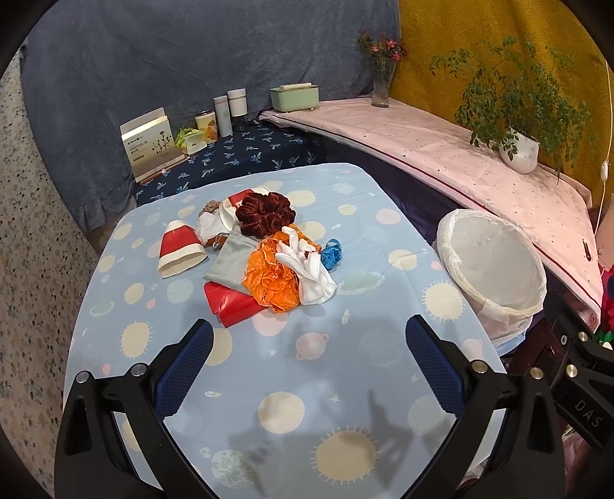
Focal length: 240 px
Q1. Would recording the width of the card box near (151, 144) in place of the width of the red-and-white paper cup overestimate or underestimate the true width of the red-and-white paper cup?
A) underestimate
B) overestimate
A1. B

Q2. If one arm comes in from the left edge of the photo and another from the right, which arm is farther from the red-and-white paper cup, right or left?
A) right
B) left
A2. A

